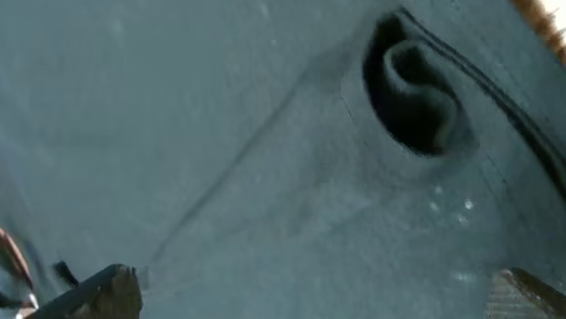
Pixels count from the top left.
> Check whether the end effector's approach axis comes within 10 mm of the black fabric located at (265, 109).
nope
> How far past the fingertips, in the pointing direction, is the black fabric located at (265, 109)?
approximately 121 mm
